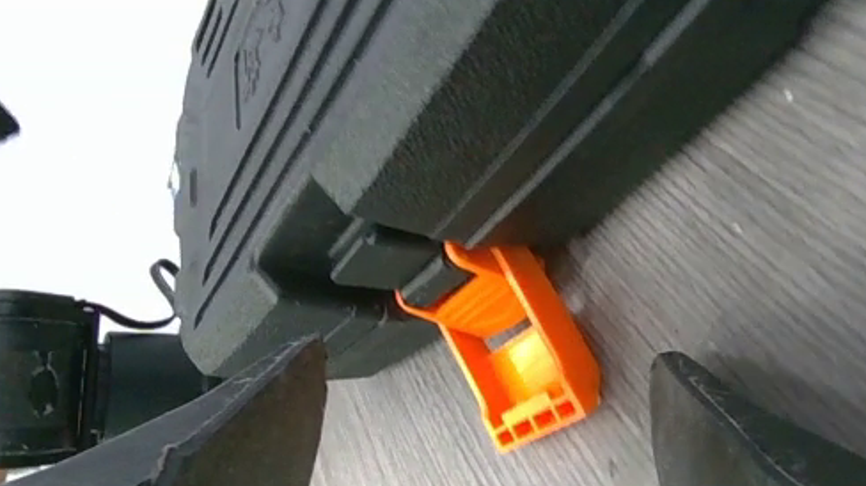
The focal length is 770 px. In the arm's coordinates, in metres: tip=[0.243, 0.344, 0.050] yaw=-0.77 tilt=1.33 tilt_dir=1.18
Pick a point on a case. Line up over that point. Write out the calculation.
Case: at (497, 13)
Spot straight below the gripper: (627, 373)
Gap right in the picture ~ 0.042 m (measured parallel to the ground, though from here the point appears left of the landing spot)
Gap up in the picture ~ 0.045 m
Picture right, in the arm's axes = (cos(yaw), sin(yaw)) = (cos(-0.77), sin(-0.77)) = (0.718, -0.696)
Picture up, in the arm's axes = (-sin(yaw), cos(yaw)) = (0.696, 0.718)
Move = gap right * picture right + gap up * picture up = 0.042 * (0.718, -0.696) + 0.045 * (0.696, 0.718) = (0.061, 0.003) m
Target = tip + move = (0.243, 0.344) + (0.061, 0.003) = (0.304, 0.347) m
Length of the move = sqrt(0.061**2 + 0.003**2) = 0.061 m
Already lined up (within 0.02 m)? 0.061 >= 0.02, so no
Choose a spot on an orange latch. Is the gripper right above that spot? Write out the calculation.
Orange latch: at (535, 373)
Spot straight below the gripper: (627, 373)
Gap right in the picture ~ -0.028 m
Gap up in the picture ~ 0.003 m
Picture right, in the arm's axes = (cos(yaw), sin(yaw)) = (cos(-0.77), sin(-0.77)) = (0.718, -0.696)
Picture up, in the arm's axes = (-sin(yaw), cos(yaw)) = (0.696, 0.718)
Move = gap right * picture right + gap up * picture up = -0.028 * (0.718, -0.696) + 0.003 * (0.696, 0.718) = (-0.018, 0.022) m
Target = tip + move = (0.243, 0.344) + (-0.018, 0.022) = (0.225, 0.366) m
Length of the move = sqrt((-0.018)**2 + 0.022**2) = 0.028 m
Lined up (within 0.02 m)? 0.028 >= 0.02, so no
